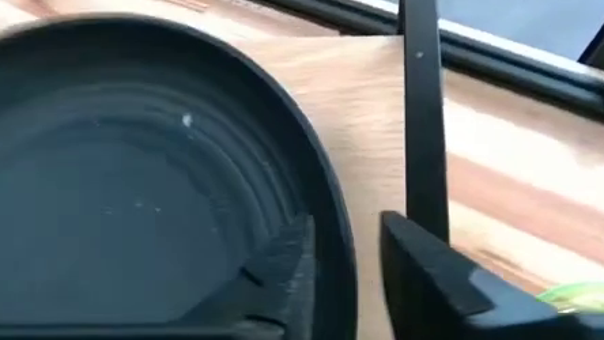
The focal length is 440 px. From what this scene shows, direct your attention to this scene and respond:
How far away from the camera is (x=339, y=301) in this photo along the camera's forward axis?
0.463 ft

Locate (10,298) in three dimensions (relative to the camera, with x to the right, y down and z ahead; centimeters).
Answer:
(-10.4, 4.6, 15.8)

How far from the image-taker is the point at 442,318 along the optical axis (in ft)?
0.22

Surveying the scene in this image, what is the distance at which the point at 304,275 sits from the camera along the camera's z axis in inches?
3.12

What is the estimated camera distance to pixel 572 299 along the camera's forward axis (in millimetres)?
268

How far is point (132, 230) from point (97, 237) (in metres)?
0.01

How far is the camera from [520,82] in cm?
31.2

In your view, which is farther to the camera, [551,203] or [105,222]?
[551,203]

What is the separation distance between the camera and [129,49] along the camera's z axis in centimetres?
16.9

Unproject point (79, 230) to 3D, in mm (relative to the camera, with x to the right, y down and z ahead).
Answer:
(-82, 22, 163)

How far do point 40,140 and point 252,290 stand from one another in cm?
14.2

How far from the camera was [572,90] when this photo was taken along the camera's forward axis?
0.30m

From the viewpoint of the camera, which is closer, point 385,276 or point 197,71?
point 385,276

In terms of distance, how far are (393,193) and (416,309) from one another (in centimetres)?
8.7

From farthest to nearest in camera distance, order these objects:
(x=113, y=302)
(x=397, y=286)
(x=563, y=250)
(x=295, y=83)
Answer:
(x=563, y=250) > (x=295, y=83) > (x=113, y=302) > (x=397, y=286)

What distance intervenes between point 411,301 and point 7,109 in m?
0.17

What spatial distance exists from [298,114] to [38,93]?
0.339ft

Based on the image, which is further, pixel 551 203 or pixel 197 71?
pixel 551 203

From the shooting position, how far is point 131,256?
0.16 m

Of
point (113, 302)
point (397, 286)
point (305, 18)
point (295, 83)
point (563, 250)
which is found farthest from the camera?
point (305, 18)

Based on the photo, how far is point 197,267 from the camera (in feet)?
0.52

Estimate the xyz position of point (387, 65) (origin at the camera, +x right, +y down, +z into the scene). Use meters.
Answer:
(0.035, -0.043, 0.182)

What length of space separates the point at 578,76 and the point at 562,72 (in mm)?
11
